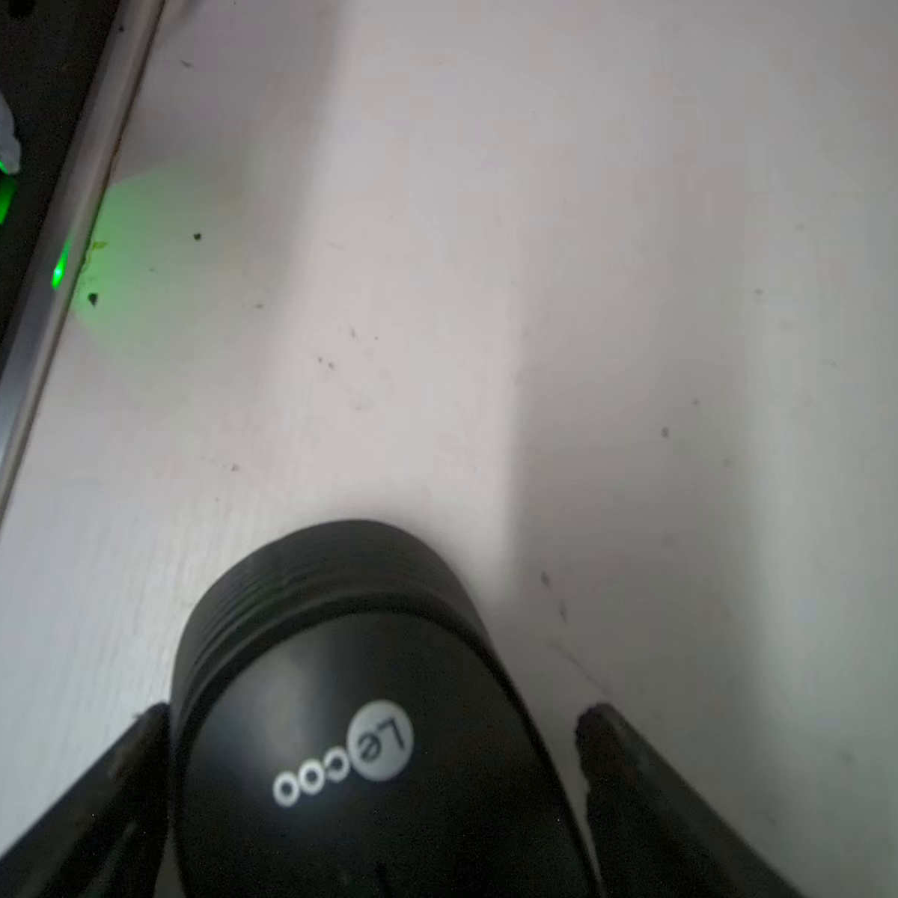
<question>What's the sideways correction so the jaws line up with the black mouse @ (350,747)?</question>
<answer>5 mm to the left</answer>
